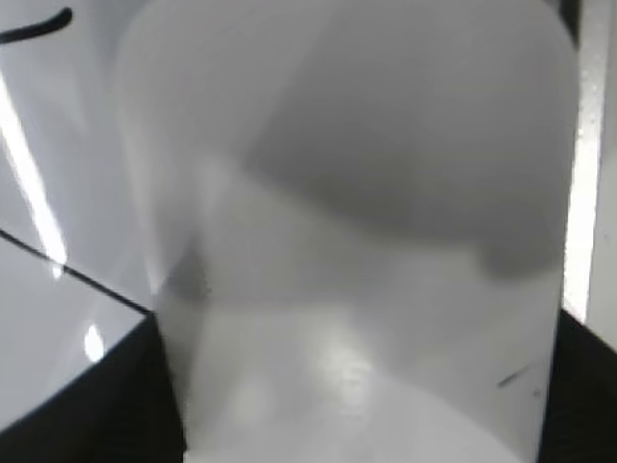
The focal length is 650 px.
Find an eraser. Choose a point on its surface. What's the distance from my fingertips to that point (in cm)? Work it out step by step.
Where the fingertips would meet: at (356, 345), depth ≈ 12.1 cm
Eraser: at (346, 247), depth ≈ 9.0 cm
Forward = object depth − fingertip depth = 9.0 − 12.1 = -3.1 cm
Right of the fingertips ≈ -0.1 cm
Down from the fingertips ≈ -2.0 cm
Total distance = √(forward² + right² + down²) = √((-3.1)² + (-0.1)² + (-2.0)²) = 3.7 cm
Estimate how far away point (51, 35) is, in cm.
10.7
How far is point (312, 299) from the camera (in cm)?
9.4
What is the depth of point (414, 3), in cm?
7.6
